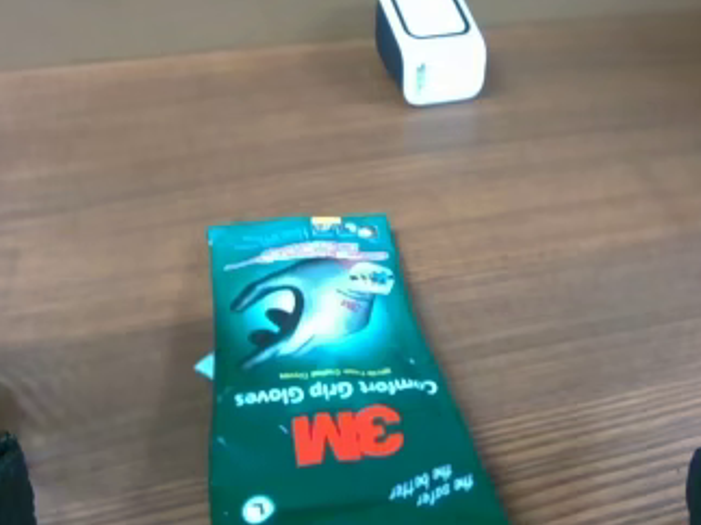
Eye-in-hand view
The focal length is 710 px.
Question: The spot at pixel (18, 55) is how far from the camera? Tell me briefly.
Answer: Estimated at 717mm.

Question: I'm trying to tell which is farther from the camera, the spot at pixel (252, 523) or the spot at pixel (40, 500). Tell me briefly.
Answer: It's the spot at pixel (40, 500).

Question: What's the camera's distance to the spot at pixel (144, 7)? Tell me briefly.
Answer: Estimated at 715mm.

Question: Let me know the depth of the spot at pixel (502, 330). Tell me briefly.
Answer: About 493mm.

Question: What's the extra depth of the spot at pixel (220, 328) beyond the spot at pixel (391, 478)? Tell me briefly.
Answer: About 83mm.

